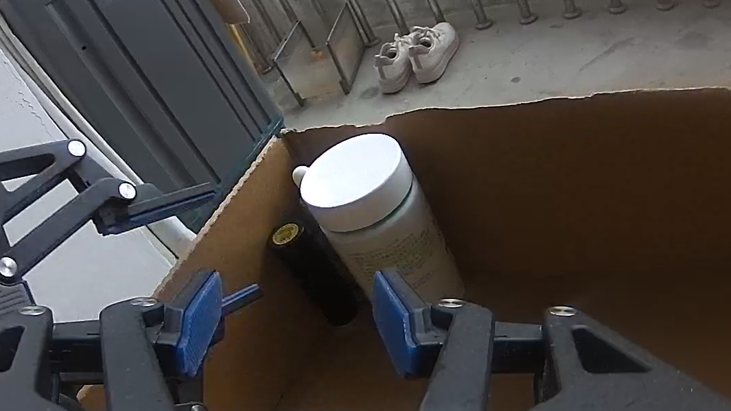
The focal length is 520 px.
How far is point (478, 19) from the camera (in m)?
1.41
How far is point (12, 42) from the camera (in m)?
0.80
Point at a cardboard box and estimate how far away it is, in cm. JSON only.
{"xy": [688, 220], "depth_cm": 17.5}
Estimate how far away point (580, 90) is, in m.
1.00
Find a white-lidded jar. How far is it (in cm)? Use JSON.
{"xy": [360, 189], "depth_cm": 21.2}
